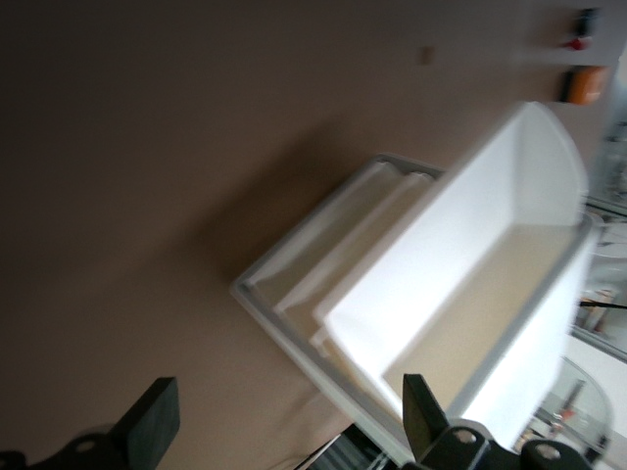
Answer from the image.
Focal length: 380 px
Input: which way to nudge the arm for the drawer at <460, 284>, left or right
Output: right
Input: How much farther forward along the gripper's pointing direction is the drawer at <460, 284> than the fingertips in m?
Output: 0.222 m
